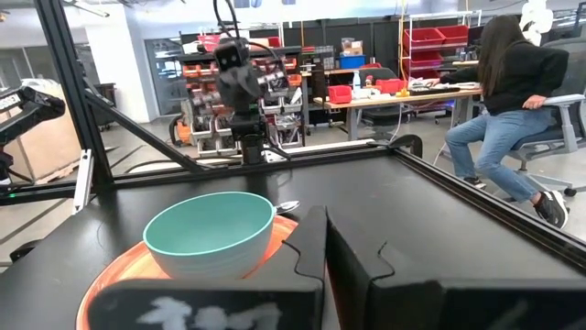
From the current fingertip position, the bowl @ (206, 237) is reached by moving 129 millimeters to the left, 171 millimeters down and 241 millimeters forward.
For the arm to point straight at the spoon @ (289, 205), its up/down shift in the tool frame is 184 millimeters down.
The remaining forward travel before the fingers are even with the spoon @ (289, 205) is 355 millimeters.
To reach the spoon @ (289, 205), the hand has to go left.
